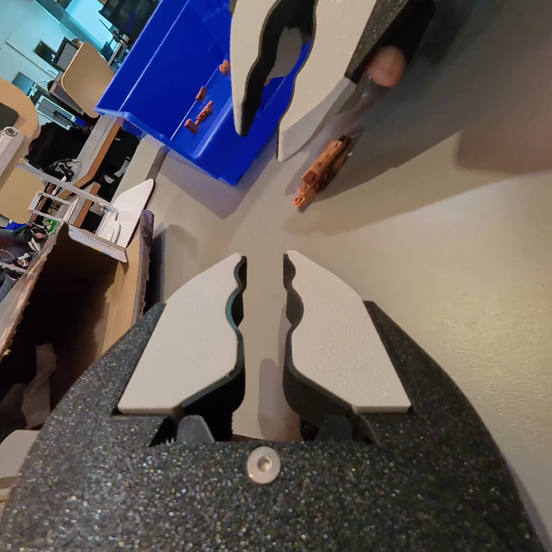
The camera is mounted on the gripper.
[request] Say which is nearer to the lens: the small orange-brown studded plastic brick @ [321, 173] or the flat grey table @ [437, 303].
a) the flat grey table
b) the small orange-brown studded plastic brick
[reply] a
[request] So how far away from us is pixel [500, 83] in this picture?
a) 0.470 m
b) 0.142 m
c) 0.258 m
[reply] b
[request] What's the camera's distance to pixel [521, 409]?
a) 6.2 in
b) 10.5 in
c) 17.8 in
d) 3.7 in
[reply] d
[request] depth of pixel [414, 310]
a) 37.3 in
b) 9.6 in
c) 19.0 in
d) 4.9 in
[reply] d
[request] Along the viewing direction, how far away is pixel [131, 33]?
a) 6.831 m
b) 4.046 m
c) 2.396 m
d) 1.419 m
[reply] c
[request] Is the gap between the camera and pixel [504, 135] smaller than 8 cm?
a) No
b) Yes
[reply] a
